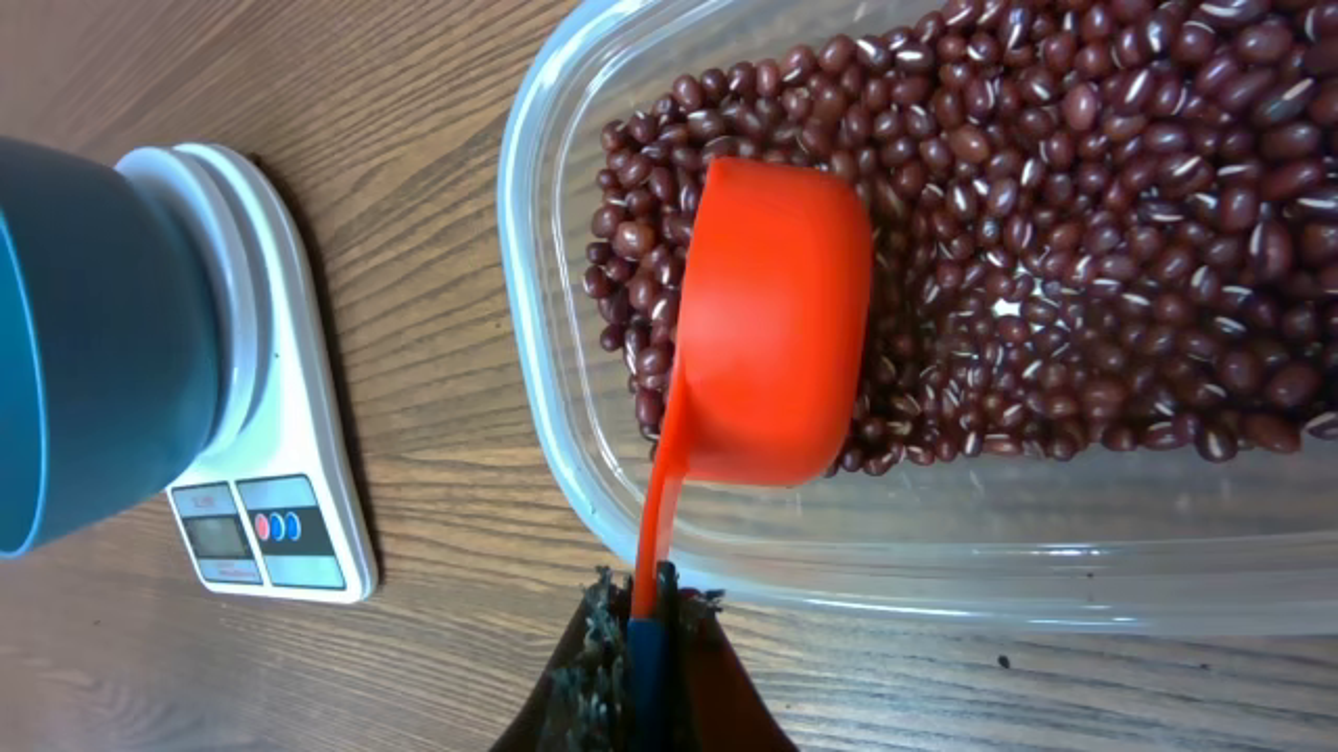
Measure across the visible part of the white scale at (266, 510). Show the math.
Physical size ≈ 21.2 cm
Opposite edges: (186, 145), (287, 595)
Size in the image = √((287 − 186)² + (595 − 145)²) = 461 px
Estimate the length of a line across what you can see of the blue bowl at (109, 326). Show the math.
Physical size ≈ 13.1 cm
Opposite edges: (109, 170), (109, 514)
Size in the image = 514 − 170 = 344 px
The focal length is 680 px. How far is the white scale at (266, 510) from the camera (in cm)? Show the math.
Distance from the camera = focal length × physical size ÷ size in the image = 680 × 21.2 ÷ 461 = 31.3 cm
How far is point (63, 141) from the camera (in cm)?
44.2
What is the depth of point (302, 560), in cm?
31.0
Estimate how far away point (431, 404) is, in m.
0.27
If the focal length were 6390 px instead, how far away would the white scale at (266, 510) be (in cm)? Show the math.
Distance from the camera = focal length × physical size ÷ size in the image = 6390 × 21.2 ÷ 461 = 293.9 cm
